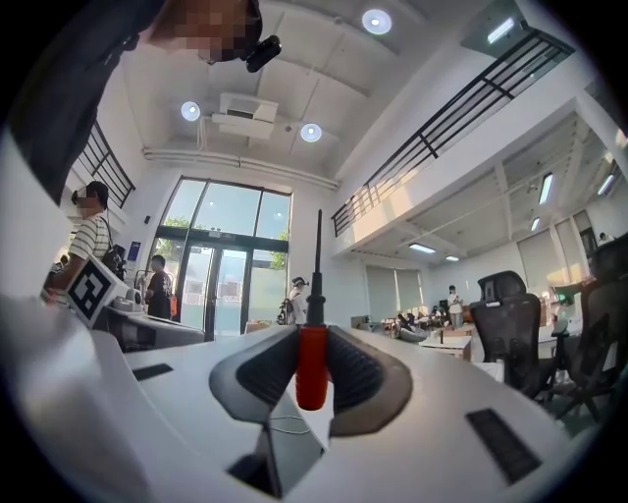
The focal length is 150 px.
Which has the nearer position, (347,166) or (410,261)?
(347,166)

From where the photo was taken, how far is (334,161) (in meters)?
4.58

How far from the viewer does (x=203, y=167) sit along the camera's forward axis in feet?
11.48

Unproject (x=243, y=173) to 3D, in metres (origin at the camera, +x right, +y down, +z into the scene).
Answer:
(-2.214, -2.399, 3.918)

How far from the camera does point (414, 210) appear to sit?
205.1cm

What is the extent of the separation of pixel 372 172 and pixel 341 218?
1.52 metres

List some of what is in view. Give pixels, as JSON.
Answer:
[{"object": "screwdriver", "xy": [311, 371]}]

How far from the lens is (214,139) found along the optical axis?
360.0 centimetres

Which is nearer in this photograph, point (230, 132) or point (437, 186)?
point (437, 186)

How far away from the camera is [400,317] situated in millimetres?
4846

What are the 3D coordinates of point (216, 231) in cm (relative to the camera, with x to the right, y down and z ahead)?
(-258.1, -53.6, 335.9)

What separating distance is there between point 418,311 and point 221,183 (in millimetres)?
8754

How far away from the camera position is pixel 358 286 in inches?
170.50

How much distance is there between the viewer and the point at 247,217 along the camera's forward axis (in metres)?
3.84

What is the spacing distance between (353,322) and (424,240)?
10.027 ft

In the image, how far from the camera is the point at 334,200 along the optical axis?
4.96 metres

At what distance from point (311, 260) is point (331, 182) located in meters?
2.77
